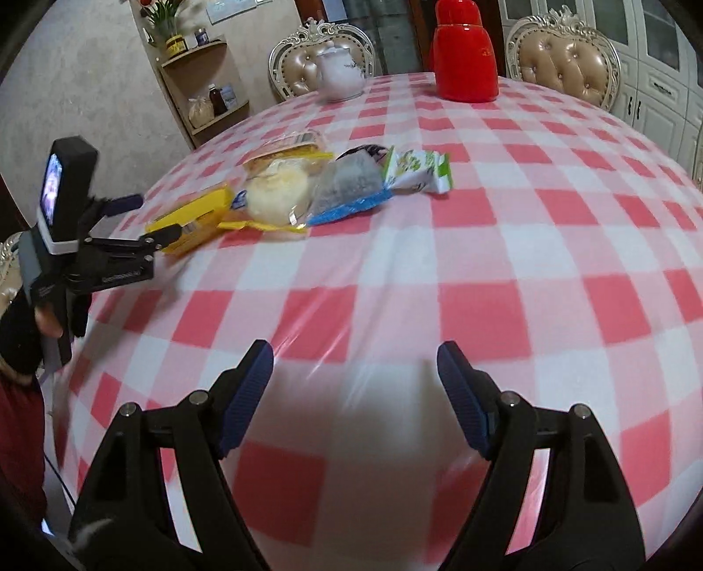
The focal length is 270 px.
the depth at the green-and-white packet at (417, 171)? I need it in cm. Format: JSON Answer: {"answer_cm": 22.2}
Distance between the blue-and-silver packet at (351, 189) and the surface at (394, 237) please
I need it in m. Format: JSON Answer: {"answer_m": 0.058}
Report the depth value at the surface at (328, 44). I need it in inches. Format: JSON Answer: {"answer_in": 19.0}
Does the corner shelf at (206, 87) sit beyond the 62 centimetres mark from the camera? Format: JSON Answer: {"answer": true}
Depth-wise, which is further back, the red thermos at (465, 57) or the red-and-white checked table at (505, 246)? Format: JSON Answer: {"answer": "red thermos"}
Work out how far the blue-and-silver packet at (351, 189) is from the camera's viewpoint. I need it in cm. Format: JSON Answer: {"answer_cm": 22.7}
